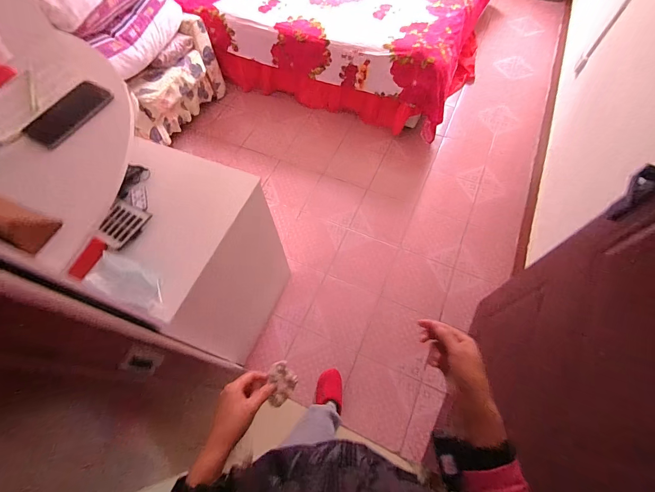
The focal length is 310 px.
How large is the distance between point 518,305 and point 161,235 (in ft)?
3.90

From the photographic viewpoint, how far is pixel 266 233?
4.076ft

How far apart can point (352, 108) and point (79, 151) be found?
1916 millimetres

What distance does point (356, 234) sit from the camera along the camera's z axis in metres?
1.80

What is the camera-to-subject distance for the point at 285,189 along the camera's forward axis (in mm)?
1982

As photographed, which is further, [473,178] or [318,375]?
[473,178]

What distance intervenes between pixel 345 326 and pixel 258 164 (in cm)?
120.7

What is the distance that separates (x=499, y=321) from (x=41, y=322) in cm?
127.5

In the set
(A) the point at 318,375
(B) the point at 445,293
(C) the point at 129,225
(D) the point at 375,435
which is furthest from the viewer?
(B) the point at 445,293

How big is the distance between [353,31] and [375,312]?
67.53 inches

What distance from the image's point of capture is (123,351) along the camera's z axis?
742 millimetres

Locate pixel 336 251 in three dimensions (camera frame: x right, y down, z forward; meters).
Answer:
(0.050, 0.029, 1.769)

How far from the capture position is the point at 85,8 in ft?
4.66

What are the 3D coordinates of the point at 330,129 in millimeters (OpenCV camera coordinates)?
(25, -835, 2239)

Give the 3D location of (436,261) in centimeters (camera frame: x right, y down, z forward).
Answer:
(60.6, 8.7, 172.6)

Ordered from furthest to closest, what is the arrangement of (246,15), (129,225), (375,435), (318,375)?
1. (246,15)
2. (318,375)
3. (375,435)
4. (129,225)

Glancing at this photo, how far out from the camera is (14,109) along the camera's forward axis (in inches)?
24.12

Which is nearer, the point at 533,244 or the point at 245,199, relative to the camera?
the point at 245,199

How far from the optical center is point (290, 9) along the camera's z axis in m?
2.07

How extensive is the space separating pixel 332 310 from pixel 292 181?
0.88 m

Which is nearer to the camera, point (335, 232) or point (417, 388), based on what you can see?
point (417, 388)

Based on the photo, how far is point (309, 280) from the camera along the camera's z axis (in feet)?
5.48

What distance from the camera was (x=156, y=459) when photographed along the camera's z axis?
2.782 ft
